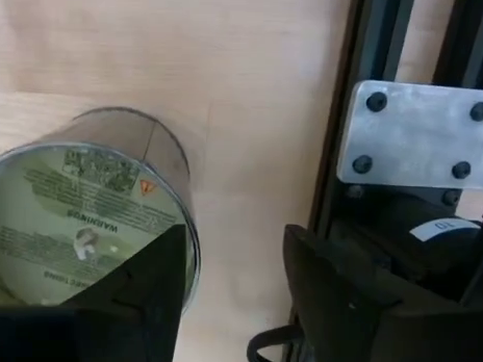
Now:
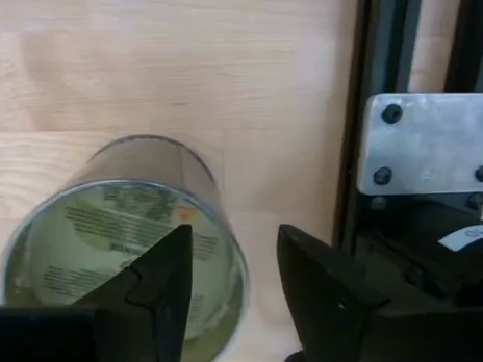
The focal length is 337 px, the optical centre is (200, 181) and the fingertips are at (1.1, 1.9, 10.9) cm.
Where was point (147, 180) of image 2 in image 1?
[110, 148]
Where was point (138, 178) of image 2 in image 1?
[102, 145]
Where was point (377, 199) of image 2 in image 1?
[355, 187]
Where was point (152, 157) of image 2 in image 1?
[124, 129]
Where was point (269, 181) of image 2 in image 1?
[247, 164]
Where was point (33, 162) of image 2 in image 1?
[11, 124]
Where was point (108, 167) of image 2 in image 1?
[74, 132]
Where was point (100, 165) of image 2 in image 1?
[66, 129]
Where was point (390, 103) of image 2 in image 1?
[376, 91]
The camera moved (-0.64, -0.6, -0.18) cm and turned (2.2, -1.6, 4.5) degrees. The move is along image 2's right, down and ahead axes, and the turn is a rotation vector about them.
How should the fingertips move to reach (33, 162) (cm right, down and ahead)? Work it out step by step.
In image 1: (11, 124)
Lens distortion: small, but the shift is too small to rely on once the turn is undone
Depth by eye ≈ 18.6 cm
Right of the camera = (x − centre x) × depth / focal length = (33 − 200) × 18.6 / 337 = -9.2 cm
Down from the camera = (y − centre y) × depth / focal length = (162 − 181) × 18.6 / 337 = -1.0 cm
Offset = (right, down, depth) − fingertips = (-9.2, -1.0, 18.6) − (1.1, 1.9, 10.9) = (-10.3, -2.9, 7.7) cm
Between the fingers? no
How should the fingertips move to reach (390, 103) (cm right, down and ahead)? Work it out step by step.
In image 1: (376, 91)
Lens distortion: small, but the shift is too small to rely on once the turn is undone
Depth by eye ≈ 16.7 cm
Right of the camera = (x − centre x) × depth / focal length = (390 − 200) × 16.7 / 337 = 9.4 cm
Down from the camera = (y − centre y) × depth / focal length = (103 − 181) × 16.7 / 337 = -3.9 cm
Offset = (right, down, depth) − fingertips = (9.4, -3.9, 16.7) − (1.1, 1.9, 10.9) = (8.3, -5.8, 5.8) cm
Between the fingers? no
